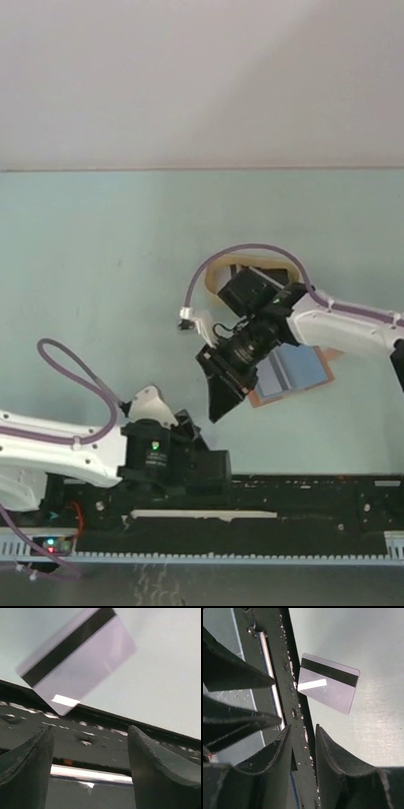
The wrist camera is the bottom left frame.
<question>real length of the card seen at (78, 654)? [cm] Tell me briefly.</question>
<answer>About 8.6 centimeters.</answer>
<question>Give me the width of the card seen at (78, 654), please. [cm] Tell me briefly.</question>
<answer>I'd estimate 5.4 centimeters.</answer>
<question>Depth estimate for the card seen at (78, 654), please. [cm] Tell me briefly.</question>
<answer>I'd estimate 17.4 centimeters.</answer>
